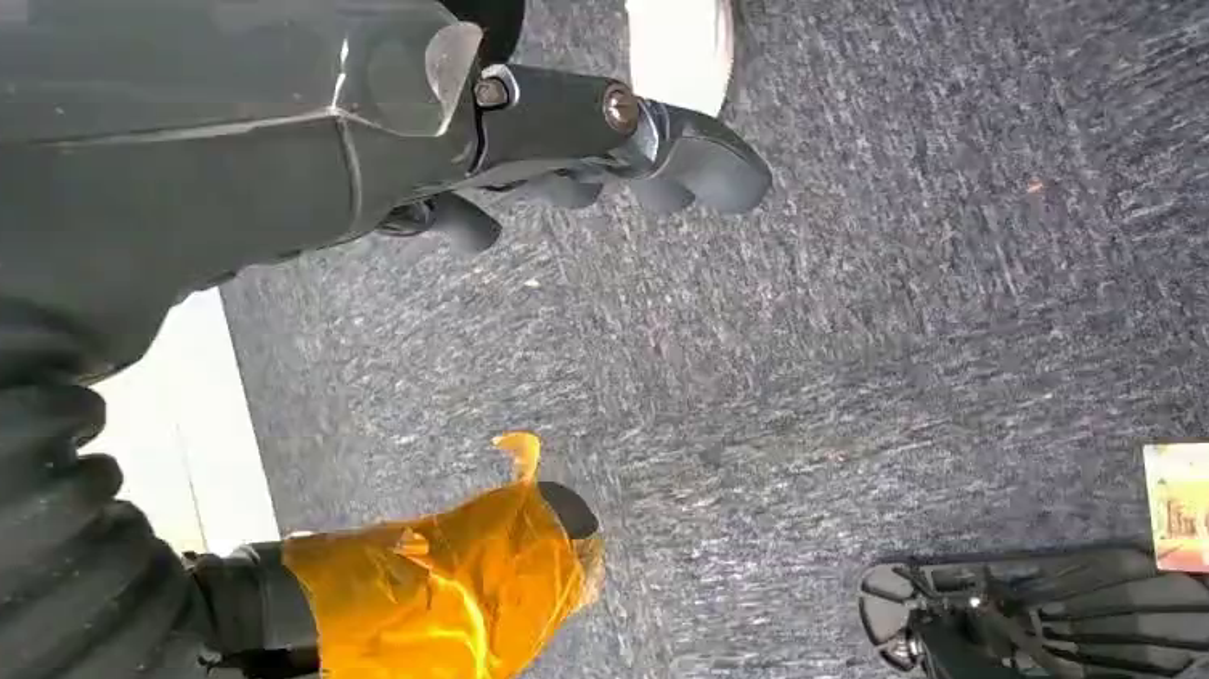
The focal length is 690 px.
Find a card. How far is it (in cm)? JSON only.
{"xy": [1200, 506], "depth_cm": 46.4}
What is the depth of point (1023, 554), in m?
0.532
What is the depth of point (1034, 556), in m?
0.523
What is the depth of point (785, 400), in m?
0.650
